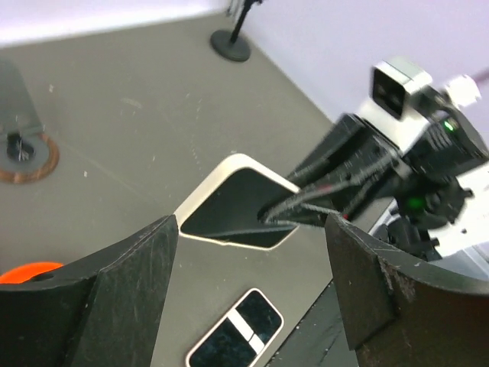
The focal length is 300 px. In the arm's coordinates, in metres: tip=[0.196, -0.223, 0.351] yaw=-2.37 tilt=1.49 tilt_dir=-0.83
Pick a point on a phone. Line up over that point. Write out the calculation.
Phone: pixel (241, 336)
Going straight down, the gripper lands at: (161, 329)
Gap right in the picture ≈ 0.114 m
Gap up in the picture ≈ -0.002 m
Picture right, in the arm's axes = (cos(yaw), sin(yaw)) = (cos(-2.37), sin(-2.37)) = (-0.717, -0.697)
Picture up, in the arm's axes = (-sin(yaw), cos(yaw)) = (0.697, -0.717)
Move = gap right × picture right + gap up × picture up = 0.114 × (-0.717, -0.697) + (-0.002) × (0.697, -0.717) = (-0.083, -0.078) m
New position = tip + move = (0.196, -0.223) + (-0.083, -0.078) = (0.113, -0.301) m
Length of the move = √((-0.083)² + (-0.078)²) = 0.114 m
Lined up already (within 0.02 m)? 0.114 ≥ 0.02, so no
